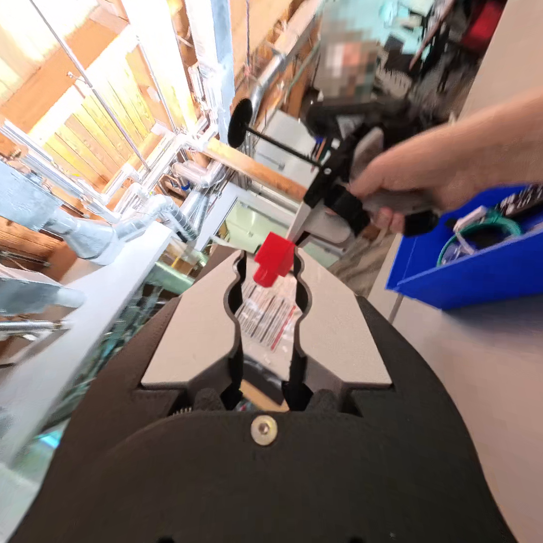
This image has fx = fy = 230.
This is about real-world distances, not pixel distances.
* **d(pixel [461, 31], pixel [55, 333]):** 246.6 in
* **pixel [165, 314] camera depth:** 3.4 in
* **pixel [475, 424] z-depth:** 10.6 in
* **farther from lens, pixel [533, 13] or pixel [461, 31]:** pixel [461, 31]
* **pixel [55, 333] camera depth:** 100.1 in
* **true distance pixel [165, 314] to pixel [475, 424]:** 14.7 in
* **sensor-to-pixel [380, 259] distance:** 104.7 in
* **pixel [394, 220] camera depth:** 8.6 in
